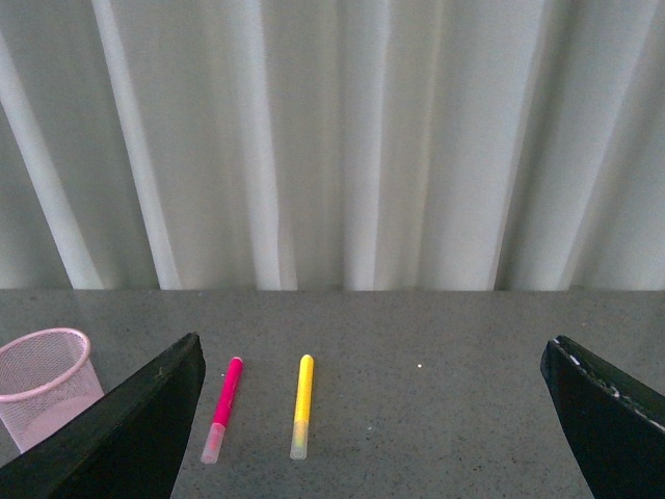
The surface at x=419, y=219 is 4 inches above the work surface.
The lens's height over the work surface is 14 inches.
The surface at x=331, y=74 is 12 inches above the work surface.
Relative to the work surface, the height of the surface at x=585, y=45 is 14 inches.
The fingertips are 12 inches off the work surface.
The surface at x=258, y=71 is 13 inches above the work surface.
